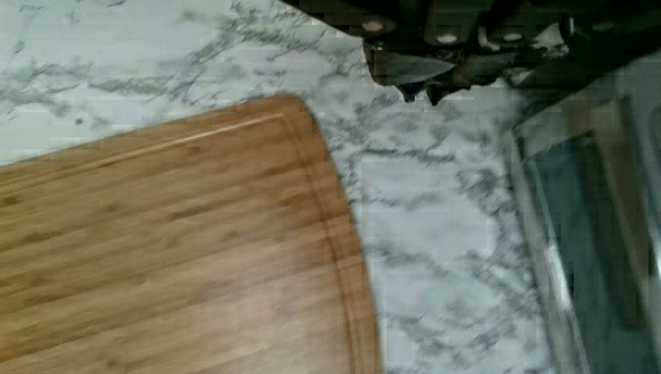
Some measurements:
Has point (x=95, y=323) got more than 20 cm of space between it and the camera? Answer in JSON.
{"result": true}
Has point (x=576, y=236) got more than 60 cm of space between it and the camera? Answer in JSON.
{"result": false}
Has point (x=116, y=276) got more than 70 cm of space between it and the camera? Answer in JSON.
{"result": false}
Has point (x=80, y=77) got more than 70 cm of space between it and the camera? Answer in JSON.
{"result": false}
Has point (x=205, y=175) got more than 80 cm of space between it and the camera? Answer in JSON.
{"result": false}
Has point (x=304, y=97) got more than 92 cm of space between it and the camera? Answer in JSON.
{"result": false}
